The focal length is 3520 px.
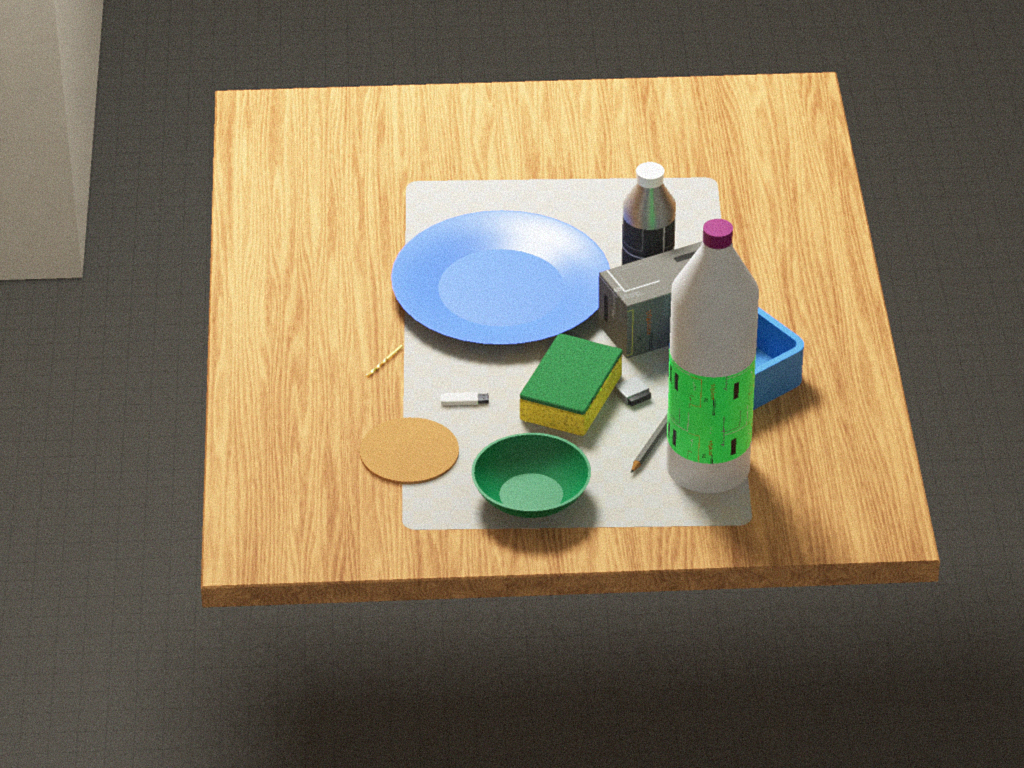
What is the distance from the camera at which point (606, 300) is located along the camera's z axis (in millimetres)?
3832

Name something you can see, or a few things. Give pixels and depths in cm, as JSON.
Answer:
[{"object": "plug", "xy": [632, 391], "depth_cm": 376.6}, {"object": "bowl", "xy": [531, 474], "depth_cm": 367.4}]

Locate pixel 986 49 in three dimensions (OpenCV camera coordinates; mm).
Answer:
(758, -535, 5627)

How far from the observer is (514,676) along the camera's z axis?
4518 millimetres

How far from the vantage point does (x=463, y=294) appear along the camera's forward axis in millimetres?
3911

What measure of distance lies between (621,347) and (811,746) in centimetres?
81.0

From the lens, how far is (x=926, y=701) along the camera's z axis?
448.0 centimetres

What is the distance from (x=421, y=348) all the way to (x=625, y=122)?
1.599 ft

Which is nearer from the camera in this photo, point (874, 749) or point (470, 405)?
point (470, 405)

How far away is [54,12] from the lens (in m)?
4.873

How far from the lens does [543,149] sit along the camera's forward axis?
13.558 ft

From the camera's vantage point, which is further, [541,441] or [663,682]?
[663,682]

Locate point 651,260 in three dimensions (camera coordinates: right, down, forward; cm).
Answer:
(15.2, -13.5, 384.4)

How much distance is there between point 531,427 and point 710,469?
215 mm

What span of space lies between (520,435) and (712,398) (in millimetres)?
222

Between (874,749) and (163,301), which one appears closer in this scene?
(874,749)

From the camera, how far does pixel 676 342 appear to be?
3.559 metres

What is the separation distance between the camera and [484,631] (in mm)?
4583
